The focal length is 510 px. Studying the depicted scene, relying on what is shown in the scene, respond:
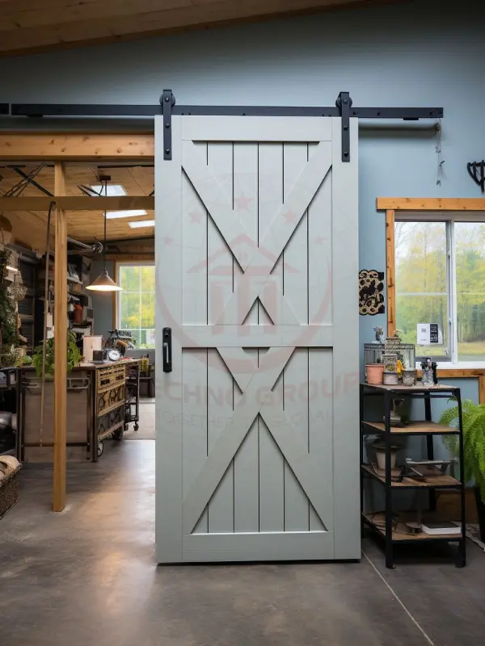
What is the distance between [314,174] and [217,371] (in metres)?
1.30

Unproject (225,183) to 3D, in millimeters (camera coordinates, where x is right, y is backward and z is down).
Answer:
(-103, -3008, -826)

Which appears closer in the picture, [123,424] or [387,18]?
[387,18]

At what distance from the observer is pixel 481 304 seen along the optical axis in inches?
146

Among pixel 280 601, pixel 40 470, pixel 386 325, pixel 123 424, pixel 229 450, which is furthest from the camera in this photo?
pixel 123 424

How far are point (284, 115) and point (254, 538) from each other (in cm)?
251

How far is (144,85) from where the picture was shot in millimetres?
3490

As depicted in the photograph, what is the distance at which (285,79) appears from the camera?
11.4ft

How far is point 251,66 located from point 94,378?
3387 millimetres

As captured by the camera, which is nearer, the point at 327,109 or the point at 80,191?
the point at 327,109

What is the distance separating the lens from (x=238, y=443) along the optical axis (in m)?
2.97

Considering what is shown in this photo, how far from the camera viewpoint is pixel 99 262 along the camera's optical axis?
11.6m

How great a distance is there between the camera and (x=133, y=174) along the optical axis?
6293 mm

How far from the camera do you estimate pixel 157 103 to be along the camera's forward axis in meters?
3.48

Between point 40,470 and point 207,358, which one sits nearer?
point 207,358

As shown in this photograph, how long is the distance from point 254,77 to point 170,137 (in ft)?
3.04

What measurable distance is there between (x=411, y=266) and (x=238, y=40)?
198 cm

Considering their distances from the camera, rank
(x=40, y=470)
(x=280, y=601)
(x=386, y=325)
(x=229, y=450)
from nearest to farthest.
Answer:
1. (x=280, y=601)
2. (x=229, y=450)
3. (x=386, y=325)
4. (x=40, y=470)

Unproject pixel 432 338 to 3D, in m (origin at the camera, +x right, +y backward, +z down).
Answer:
(1.36, -3.62, 0.11)

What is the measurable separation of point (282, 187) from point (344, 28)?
1.42 meters

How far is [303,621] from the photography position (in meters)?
2.33

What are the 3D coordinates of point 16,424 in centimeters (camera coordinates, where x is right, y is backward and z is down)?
(-233, -523, 105)

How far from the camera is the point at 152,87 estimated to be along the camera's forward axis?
137 inches
